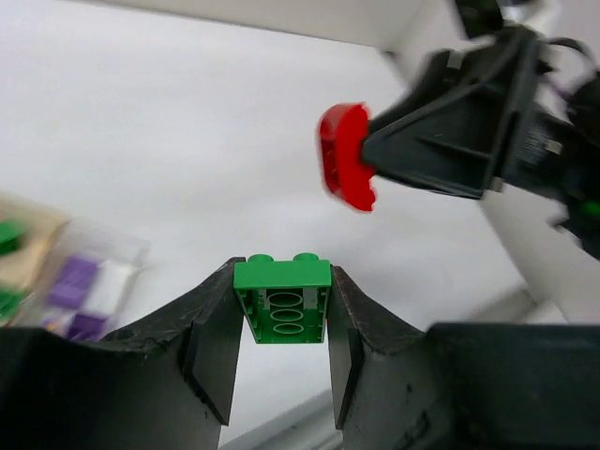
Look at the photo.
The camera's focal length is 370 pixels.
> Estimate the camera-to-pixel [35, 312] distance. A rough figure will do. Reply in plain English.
It's about 34 cm away.
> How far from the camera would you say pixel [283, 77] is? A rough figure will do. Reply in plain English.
Roughly 72 cm from the viewpoint.
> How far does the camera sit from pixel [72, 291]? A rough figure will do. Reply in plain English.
That's 38 cm.
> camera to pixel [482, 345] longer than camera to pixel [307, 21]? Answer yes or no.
No.
